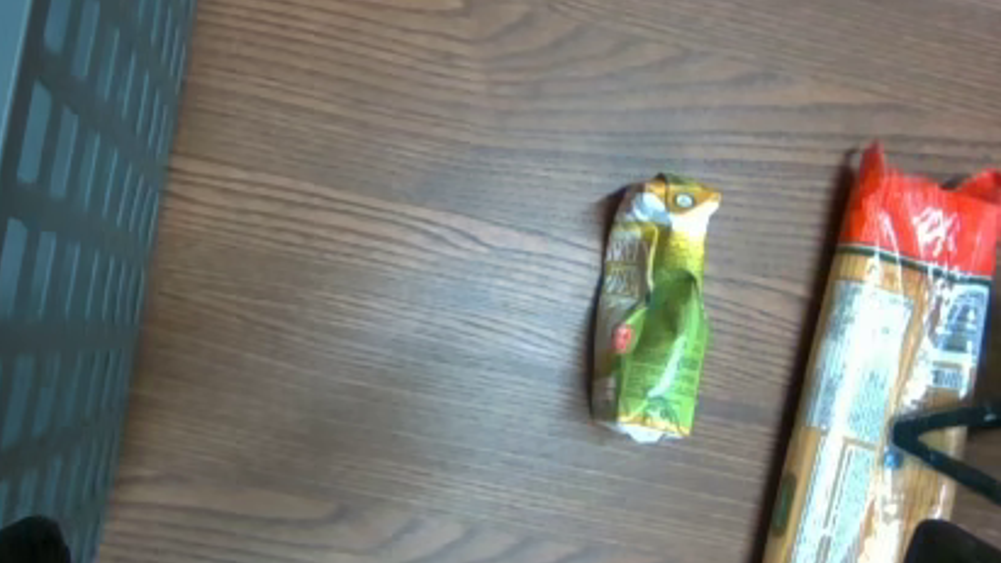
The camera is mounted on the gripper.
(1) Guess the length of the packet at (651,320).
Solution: 5.3 inches
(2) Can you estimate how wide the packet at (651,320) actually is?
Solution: 2.2 inches
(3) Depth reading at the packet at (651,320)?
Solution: 15.5 inches
